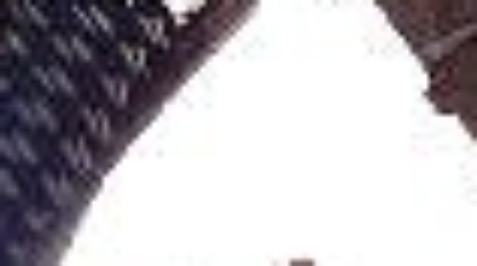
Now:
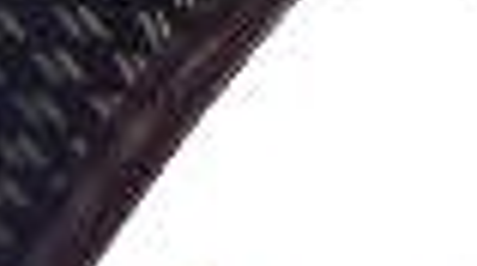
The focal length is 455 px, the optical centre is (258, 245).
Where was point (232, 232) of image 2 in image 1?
out of view
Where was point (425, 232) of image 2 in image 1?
out of view
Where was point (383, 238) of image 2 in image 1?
out of view
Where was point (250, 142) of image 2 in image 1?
[167, 258]
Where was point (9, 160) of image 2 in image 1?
out of view
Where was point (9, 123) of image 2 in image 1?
out of view
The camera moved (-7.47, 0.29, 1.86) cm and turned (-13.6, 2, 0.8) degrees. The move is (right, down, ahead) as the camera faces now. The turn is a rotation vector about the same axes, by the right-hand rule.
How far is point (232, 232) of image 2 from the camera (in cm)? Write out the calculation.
Same point in image 1: out of view, so can't triangulate
Estimated depth ≈ 33.4 cm
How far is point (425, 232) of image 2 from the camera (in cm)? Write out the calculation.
Same point in image 1: out of view, so can't triangulate
Estimated depth ≈ 40.6 cm
